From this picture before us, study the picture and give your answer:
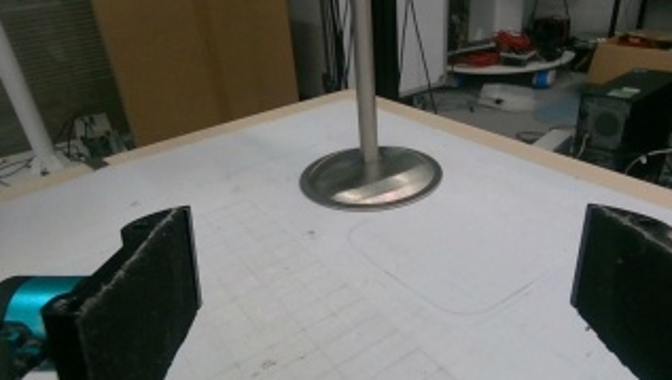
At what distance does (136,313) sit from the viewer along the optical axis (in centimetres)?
7.1

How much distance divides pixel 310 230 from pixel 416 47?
6.866ft

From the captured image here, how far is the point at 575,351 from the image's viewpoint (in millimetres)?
257

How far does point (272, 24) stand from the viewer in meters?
2.072

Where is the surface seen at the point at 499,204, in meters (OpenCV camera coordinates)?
(0.146, 0.014, 0.412)

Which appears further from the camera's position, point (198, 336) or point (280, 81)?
point (280, 81)

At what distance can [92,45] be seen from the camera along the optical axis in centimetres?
240.7

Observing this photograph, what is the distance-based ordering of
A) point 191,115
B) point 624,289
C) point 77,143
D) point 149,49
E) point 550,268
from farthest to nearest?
point 77,143 → point 191,115 → point 149,49 → point 550,268 → point 624,289

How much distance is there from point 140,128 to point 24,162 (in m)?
0.804

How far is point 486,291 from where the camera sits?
311 millimetres

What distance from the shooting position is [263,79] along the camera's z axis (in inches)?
84.35

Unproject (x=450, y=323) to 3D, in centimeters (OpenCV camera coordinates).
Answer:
(7.2, 8.5, 28.7)

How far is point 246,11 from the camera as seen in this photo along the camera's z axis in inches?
78.74

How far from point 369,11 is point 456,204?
0.189 meters

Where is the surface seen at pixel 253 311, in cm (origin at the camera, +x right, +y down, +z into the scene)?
(-5.7, 8.4, 31.7)

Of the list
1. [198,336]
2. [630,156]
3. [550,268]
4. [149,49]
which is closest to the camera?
[198,336]

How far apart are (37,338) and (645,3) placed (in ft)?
12.667

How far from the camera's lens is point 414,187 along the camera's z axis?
44.5cm

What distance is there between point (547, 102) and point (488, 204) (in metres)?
2.634

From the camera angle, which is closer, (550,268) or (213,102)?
(550,268)

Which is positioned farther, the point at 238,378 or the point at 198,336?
the point at 198,336

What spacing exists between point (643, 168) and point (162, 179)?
5.479 feet

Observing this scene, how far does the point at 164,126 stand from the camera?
2.013m
